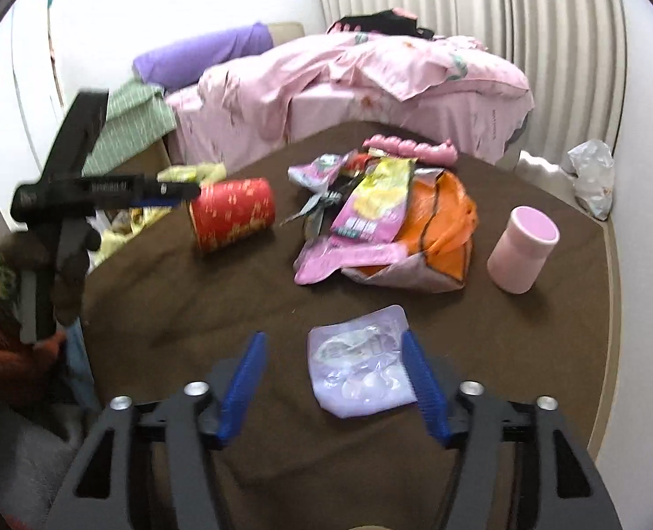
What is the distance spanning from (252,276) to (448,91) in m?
0.484

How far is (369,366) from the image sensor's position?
18.3cm

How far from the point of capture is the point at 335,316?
21.4cm

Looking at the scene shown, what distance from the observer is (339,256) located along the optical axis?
0.233 metres

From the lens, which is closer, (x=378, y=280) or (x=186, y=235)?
(x=378, y=280)

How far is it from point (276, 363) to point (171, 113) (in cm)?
169.1

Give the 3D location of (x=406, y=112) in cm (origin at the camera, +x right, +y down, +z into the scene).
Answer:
(14.8, -28.8, 44.4)

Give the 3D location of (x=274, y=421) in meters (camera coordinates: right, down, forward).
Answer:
(-0.035, 0.105, 0.160)

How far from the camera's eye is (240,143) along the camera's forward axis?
929mm

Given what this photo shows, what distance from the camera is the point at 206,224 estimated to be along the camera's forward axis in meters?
0.230

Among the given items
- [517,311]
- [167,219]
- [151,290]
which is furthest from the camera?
[167,219]

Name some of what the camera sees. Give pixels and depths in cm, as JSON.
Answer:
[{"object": "pink cup", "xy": [522, 250], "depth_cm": 18.6}, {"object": "pale lilac wrapper", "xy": [362, 365], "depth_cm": 18.4}]

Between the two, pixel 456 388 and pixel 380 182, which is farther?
pixel 380 182

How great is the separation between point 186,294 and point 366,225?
17.9cm

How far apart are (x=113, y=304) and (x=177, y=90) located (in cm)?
186.2

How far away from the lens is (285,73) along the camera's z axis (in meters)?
0.598

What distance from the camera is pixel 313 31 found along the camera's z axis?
2.022m

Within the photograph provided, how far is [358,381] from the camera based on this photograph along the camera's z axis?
17.6 cm
